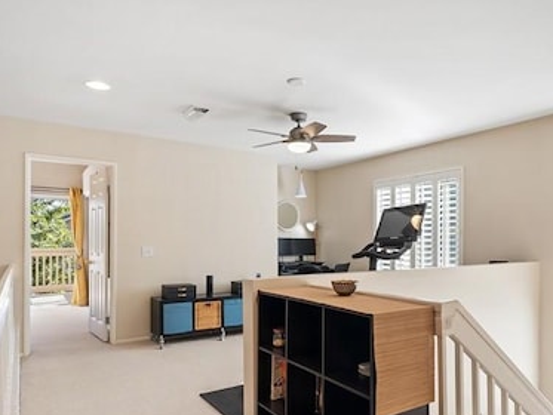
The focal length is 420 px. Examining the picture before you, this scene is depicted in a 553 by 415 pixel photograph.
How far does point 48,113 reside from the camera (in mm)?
4624

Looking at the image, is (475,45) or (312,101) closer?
(475,45)

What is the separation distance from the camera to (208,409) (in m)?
3.14

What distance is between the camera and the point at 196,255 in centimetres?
564

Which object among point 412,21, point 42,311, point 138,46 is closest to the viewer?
point 412,21

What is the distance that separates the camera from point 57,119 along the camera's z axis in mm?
4834

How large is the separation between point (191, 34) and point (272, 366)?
7.12ft

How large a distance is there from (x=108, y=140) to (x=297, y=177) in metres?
3.41

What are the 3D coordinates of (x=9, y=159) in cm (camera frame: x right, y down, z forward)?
(-273, -47, 473)

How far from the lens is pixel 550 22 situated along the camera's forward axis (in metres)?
2.53

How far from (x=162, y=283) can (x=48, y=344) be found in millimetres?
1437

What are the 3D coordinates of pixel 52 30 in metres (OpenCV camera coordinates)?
(-1.37, -1.08, 2.87)

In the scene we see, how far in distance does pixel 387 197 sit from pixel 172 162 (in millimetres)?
3176

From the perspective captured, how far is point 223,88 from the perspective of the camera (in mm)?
3775

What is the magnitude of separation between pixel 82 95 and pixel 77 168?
4.49m

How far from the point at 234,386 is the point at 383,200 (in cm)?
391

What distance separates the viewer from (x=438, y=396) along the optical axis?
1.88 meters

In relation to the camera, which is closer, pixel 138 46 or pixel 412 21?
pixel 412 21

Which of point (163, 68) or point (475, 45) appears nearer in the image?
point (475, 45)

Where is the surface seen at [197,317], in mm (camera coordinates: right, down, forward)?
(-926, 1349, 5098)

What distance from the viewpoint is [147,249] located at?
17.4ft

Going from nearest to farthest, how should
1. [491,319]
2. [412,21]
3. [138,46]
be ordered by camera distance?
1. [412,21]
2. [138,46]
3. [491,319]

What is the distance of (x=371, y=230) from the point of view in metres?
6.72
